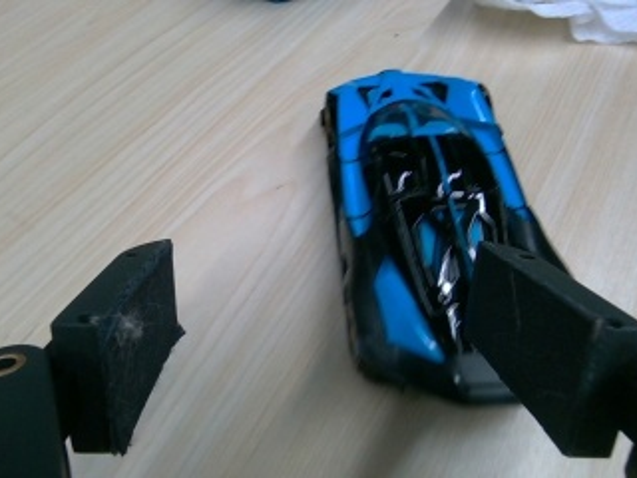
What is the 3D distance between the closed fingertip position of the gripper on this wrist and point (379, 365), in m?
0.036

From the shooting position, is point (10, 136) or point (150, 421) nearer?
point (150, 421)

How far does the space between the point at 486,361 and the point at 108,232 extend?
0.485 ft

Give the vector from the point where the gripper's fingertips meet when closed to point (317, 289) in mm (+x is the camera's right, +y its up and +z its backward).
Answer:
(-1, -11, -45)

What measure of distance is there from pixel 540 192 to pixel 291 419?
0.133 meters

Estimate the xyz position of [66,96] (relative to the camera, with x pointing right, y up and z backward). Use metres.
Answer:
(-0.136, 0.077, -0.222)

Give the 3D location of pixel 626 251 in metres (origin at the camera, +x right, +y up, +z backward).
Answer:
(0.112, -0.005, -0.166)

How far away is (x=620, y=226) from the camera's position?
0.566ft

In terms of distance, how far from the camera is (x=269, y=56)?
0.236m

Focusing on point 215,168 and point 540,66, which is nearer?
point 215,168

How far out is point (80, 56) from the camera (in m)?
0.242

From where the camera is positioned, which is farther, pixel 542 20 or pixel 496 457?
pixel 542 20

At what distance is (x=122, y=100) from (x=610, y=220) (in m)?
0.229

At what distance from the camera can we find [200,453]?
129mm

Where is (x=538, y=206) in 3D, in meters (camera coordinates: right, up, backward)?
(0.087, 0.013, -0.179)

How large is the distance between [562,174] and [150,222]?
0.173 metres

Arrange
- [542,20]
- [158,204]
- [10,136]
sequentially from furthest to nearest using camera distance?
[542,20] → [10,136] → [158,204]

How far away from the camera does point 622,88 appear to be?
216mm

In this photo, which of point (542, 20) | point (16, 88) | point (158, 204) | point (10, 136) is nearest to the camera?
point (158, 204)

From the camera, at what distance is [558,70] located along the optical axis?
224 mm

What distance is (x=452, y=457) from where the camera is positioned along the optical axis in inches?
5.07

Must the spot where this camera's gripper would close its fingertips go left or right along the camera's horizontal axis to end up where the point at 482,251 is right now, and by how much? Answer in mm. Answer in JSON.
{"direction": "right", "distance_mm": 34}

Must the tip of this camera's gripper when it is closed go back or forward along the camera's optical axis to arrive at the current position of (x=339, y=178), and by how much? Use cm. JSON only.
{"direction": "forward", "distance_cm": 4.6}

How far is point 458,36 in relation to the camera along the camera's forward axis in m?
0.242

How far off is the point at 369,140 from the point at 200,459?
0.122 metres

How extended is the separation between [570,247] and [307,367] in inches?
4.23

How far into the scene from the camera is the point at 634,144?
0.196 m
